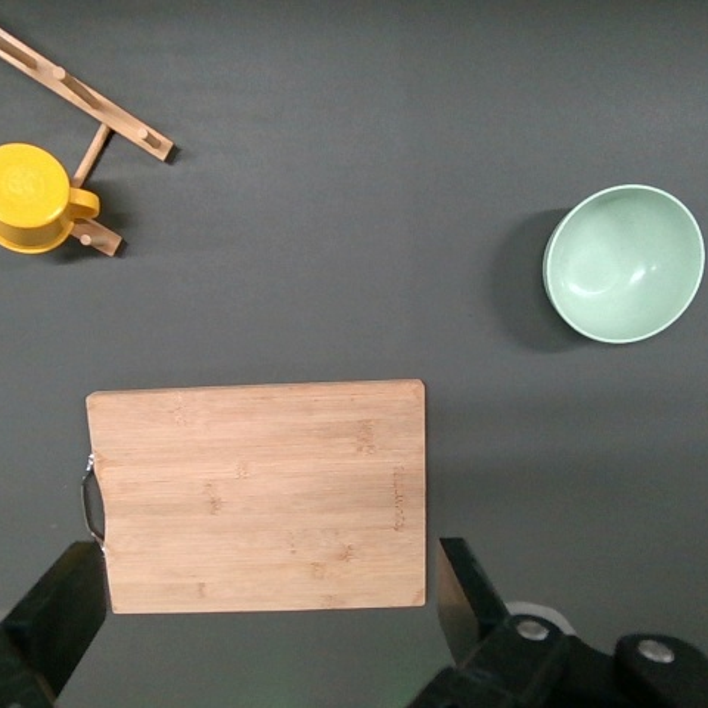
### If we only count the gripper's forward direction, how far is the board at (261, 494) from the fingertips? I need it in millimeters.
roughly 401 millimeters

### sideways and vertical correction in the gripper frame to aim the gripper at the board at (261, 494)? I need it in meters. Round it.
0.04 meters left, then 0.11 meters down

